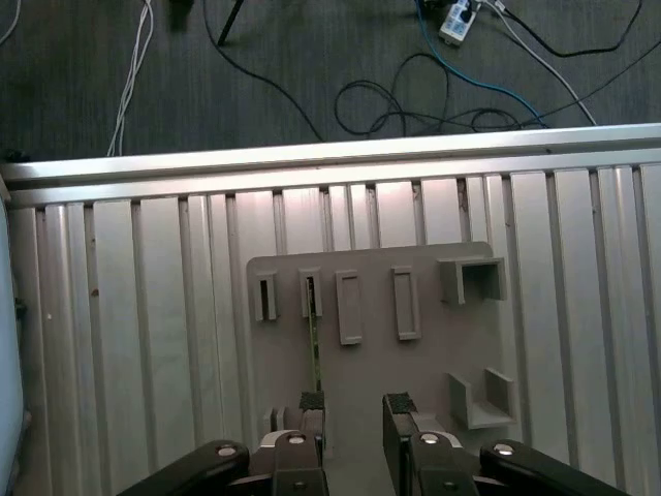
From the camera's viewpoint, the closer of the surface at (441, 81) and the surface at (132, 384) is the surface at (132, 384).
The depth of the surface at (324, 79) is 120 cm.
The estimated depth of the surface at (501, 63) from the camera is 123 cm.
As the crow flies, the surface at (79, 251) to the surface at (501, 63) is 129 cm.
